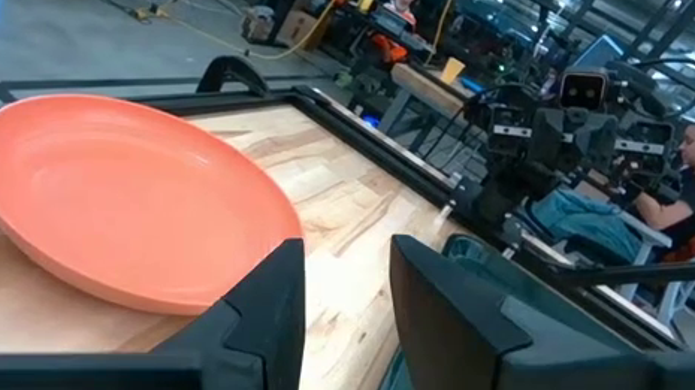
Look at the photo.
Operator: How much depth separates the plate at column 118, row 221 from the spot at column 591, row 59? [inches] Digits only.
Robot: 102.1
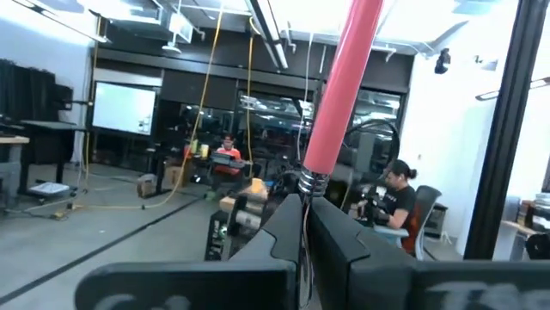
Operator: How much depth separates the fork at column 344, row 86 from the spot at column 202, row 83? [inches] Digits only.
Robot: 185.8
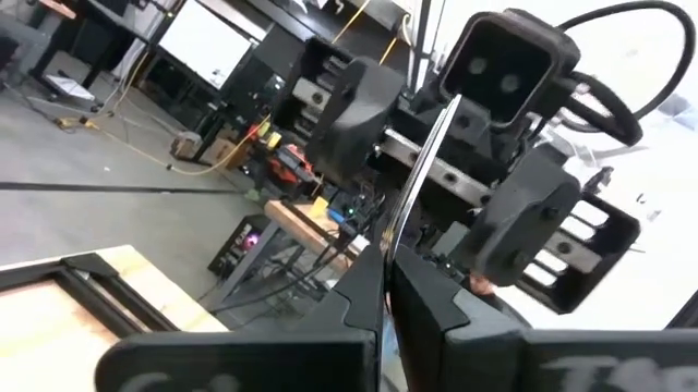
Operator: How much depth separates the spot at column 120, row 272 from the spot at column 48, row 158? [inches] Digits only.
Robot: 68.7
